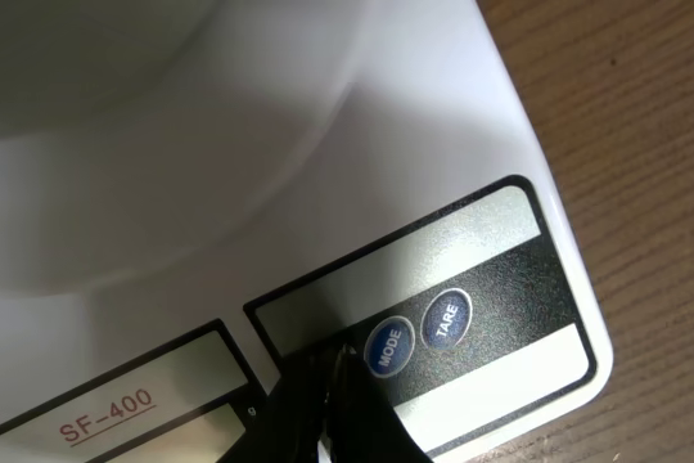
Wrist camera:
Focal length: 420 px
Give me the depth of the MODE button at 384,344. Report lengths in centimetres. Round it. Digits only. 10
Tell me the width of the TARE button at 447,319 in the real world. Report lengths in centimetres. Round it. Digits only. 1
